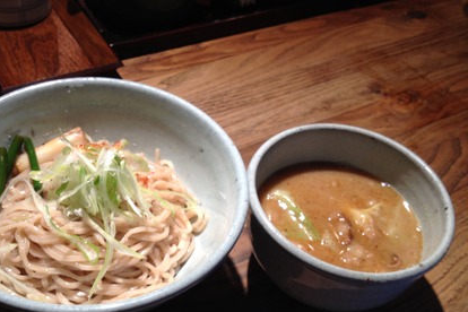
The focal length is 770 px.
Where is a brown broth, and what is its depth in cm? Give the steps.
Pixel: (344, 217)
Endpoints: (262, 185), (422, 249)
Apparent span = sqrt((422 - 262)^2 + (249 - 185)^2) = 172 px
Real span: about 11.6 cm
Distance from the camera = focal length * real span / apparent span = 770 * 11.6 / 172 = 51.9 cm
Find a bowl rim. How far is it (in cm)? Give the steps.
Pixel: (336, 268)
Endpoints: (248, 171), (449, 245)
Apparent span = sqrt((449 - 248)^2 + (245 - 171)^2) = 214 px
Real span: about 13.0 cm
Distance from the camera = focal length * real span / apparent span = 770 * 13.0 / 214 = 46.8 cm
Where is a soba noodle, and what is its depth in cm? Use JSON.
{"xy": [91, 236], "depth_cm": 49.8}
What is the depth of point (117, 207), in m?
0.50
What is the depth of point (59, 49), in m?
0.67
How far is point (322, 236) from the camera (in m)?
0.51
